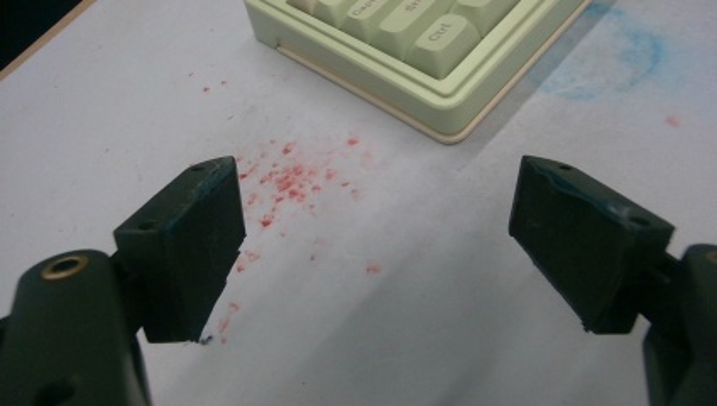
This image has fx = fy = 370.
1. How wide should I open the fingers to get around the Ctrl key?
It measures about 23 millimeters.
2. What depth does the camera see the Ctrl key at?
The camera is 126 millimeters from the Ctrl key.
